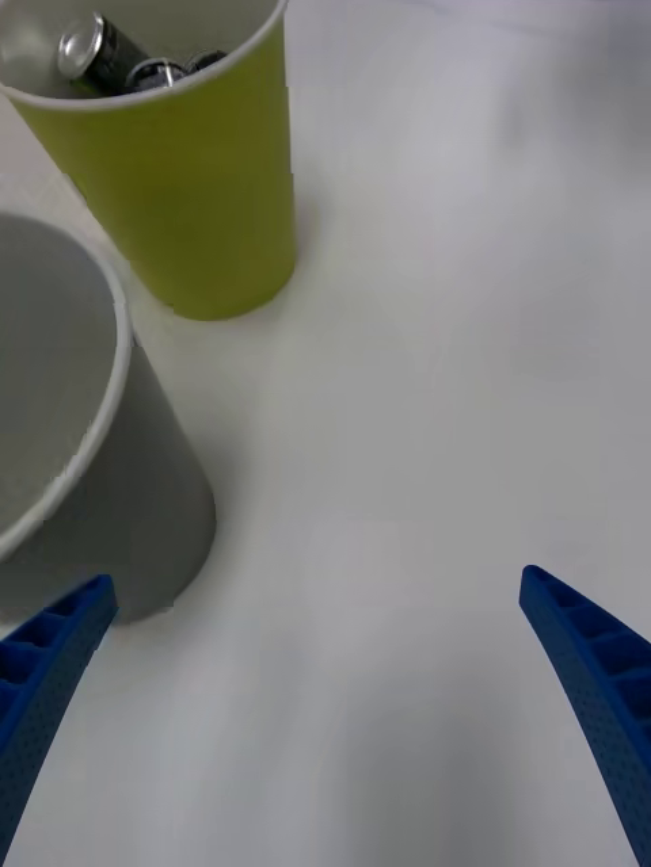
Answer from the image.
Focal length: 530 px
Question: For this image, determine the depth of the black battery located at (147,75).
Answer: ~37.9 cm

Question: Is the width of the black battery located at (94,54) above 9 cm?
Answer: no

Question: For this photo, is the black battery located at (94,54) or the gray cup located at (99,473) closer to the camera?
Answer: the gray cup

